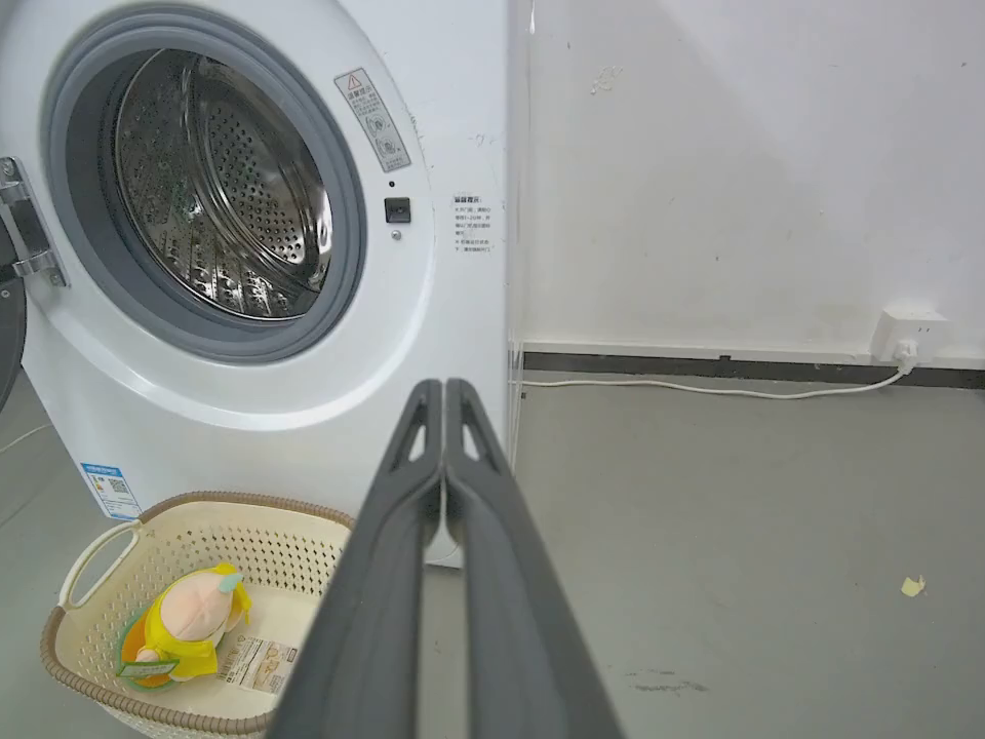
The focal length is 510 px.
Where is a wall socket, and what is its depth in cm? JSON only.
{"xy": [910, 324], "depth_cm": 84.2}
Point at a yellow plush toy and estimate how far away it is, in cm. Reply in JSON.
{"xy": [199, 609], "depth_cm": 49.9}
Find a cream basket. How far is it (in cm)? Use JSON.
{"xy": [272, 535], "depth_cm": 61.7}
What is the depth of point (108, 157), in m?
0.534
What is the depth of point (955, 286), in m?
0.821
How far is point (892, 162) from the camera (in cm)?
75.5
